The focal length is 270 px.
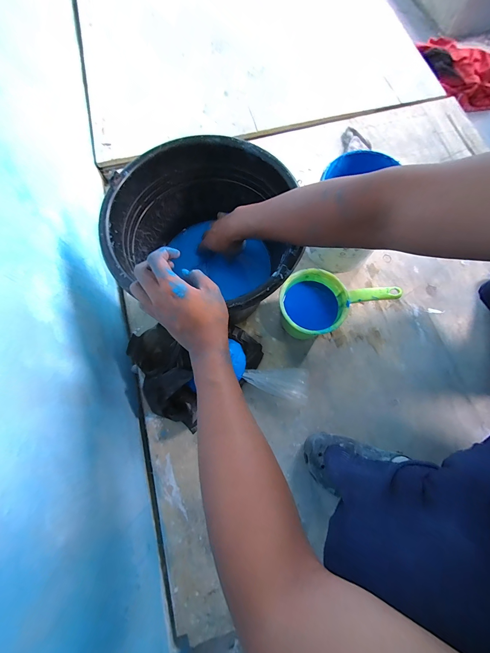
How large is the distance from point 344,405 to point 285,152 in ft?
2.267

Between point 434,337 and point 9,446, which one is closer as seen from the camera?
point 9,446

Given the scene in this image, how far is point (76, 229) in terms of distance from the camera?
0.535m

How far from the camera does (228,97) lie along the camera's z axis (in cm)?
82.1

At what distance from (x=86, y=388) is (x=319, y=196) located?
43.2cm

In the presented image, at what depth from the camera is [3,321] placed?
0.987ft

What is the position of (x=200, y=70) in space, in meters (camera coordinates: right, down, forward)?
(-0.145, -0.830, 0.876)

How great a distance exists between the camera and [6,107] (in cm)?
42.4

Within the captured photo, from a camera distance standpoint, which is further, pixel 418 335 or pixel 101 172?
pixel 101 172

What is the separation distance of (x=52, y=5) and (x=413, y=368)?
5.853 feet

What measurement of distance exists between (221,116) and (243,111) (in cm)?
6.9

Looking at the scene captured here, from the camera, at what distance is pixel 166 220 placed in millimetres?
574

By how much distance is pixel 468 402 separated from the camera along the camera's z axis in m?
0.578

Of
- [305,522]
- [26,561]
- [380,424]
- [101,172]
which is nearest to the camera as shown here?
[26,561]

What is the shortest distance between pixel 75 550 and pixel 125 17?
1.406 meters

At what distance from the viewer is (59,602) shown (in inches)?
10.89

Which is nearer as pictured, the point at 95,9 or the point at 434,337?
the point at 434,337

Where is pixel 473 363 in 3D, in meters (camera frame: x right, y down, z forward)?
(0.513, 0.083, 0.605)

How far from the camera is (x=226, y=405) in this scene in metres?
0.277

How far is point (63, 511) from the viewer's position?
1.017ft

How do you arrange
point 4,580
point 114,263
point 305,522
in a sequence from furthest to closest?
point 305,522
point 114,263
point 4,580

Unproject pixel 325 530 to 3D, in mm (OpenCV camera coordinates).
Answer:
(157, 395, 524)

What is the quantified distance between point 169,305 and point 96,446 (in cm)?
26.2
